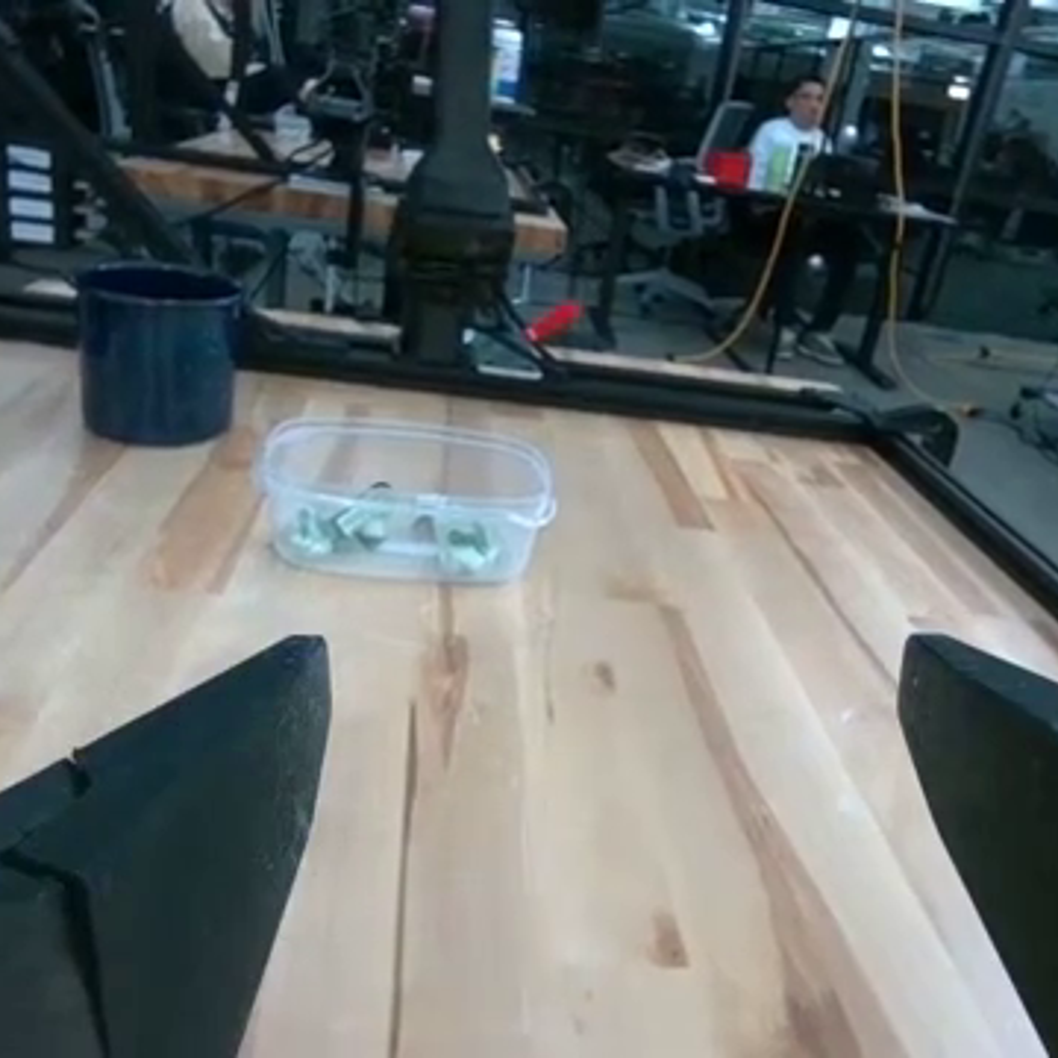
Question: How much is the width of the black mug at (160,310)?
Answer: 8.6 cm.

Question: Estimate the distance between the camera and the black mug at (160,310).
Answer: 53.3 cm.

